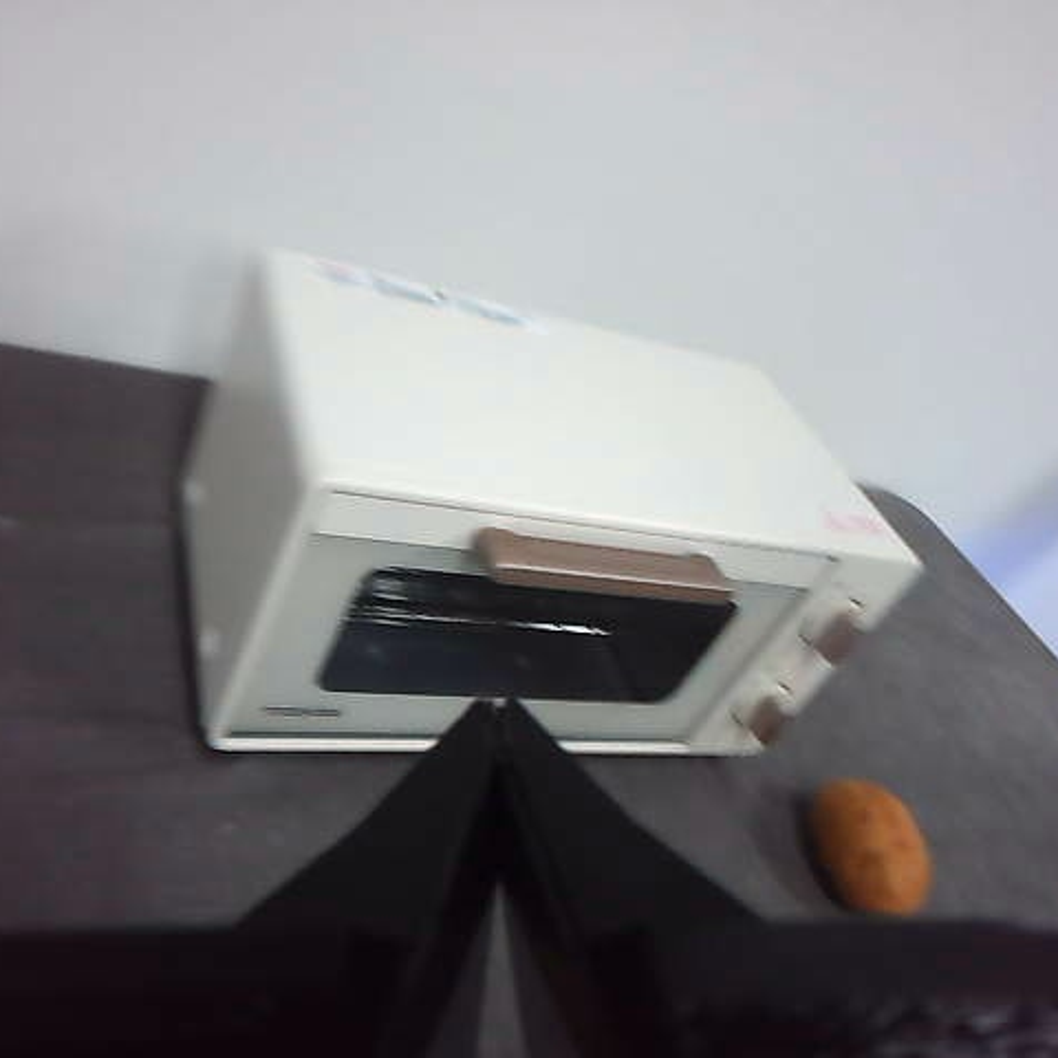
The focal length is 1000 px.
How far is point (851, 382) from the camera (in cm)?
103.2
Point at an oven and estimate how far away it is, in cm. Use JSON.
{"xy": [525, 563], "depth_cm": 43.1}
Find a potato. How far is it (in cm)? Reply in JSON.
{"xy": [871, 845], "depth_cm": 60.3}
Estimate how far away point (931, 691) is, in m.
0.861
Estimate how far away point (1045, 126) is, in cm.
87.5
